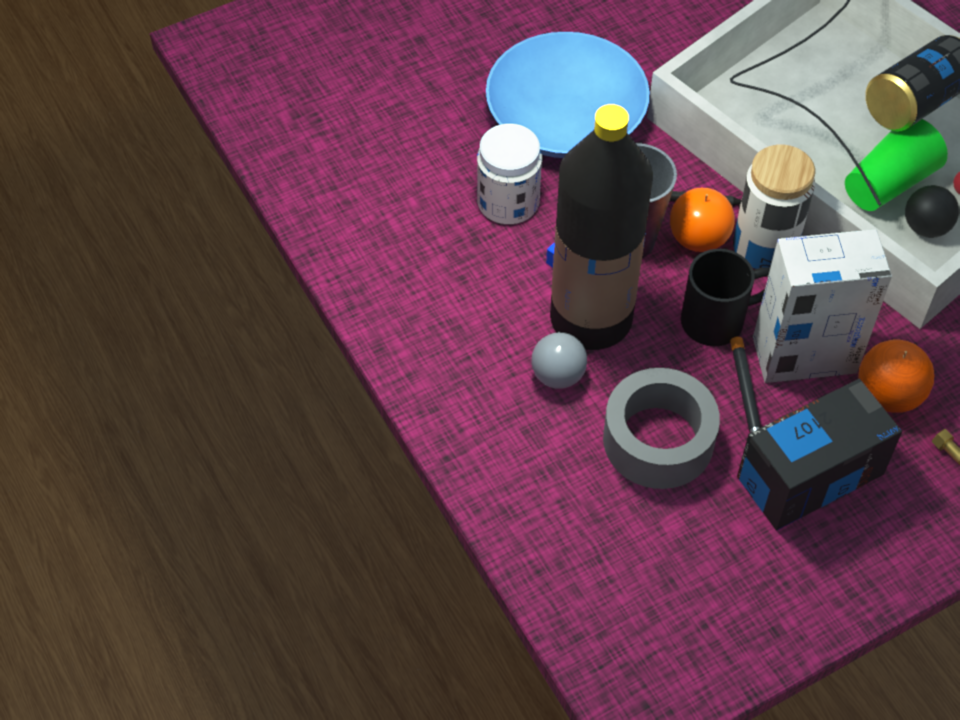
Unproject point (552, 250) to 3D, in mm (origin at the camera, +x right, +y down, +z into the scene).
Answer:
(77, -117, 1716)

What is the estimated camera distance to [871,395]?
154.8 centimetres

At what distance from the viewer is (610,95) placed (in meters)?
1.860

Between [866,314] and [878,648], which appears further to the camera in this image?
[878,648]

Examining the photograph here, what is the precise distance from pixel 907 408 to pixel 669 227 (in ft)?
1.098

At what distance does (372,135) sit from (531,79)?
0.648 ft

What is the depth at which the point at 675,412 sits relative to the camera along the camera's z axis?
163.6cm

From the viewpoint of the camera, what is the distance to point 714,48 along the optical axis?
183.1 cm

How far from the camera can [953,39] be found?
5.783 ft

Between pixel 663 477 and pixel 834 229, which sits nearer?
pixel 663 477

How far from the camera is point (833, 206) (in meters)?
1.688

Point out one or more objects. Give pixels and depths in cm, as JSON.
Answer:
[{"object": "marker", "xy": [745, 384], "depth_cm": 164.0}, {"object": "can", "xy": [916, 84], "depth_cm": 170.9}]

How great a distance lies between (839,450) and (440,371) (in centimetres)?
41.4

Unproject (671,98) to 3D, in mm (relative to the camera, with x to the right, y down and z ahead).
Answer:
(214, -292, 1795)

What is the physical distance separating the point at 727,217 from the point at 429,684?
1.010m

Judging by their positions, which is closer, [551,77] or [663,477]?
[663,477]

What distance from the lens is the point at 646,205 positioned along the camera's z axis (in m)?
1.514

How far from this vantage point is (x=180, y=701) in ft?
7.870
